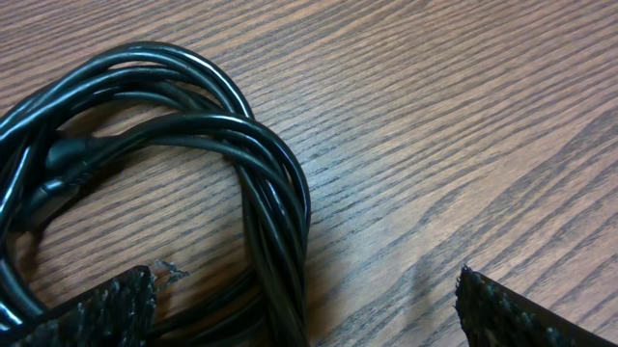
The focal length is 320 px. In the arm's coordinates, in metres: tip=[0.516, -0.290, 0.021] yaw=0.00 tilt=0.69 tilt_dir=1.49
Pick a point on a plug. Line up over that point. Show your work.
Plug: pixel (59, 161)
Spot straight below the gripper: (304, 281)
Gap right in the picture ≈ -0.081 m
Gap up in the picture ≈ 0.037 m
Picture right, in the arm's axes = (cos(yaw), sin(yaw)) = (cos(0.00), sin(0.00)) = (1.000, 0.000)
Picture up, in the arm's axes = (-sin(yaw), cos(yaw)) = (0.000, 1.000)
Move = gap right · picture right + gap up · picture up = -0.081 · (1.000, 0.000) + 0.037 · (0.000, 1.000) = (-0.081, 0.037) m
Target = tip + move = (0.516, -0.290) + (-0.081, 0.037) = (0.435, -0.253) m
Distance to move = √((-0.081)² + 0.037²) = 0.089 m
Lined up to begin with (within 0.02 m)? 0.089 ≥ 0.02, so no
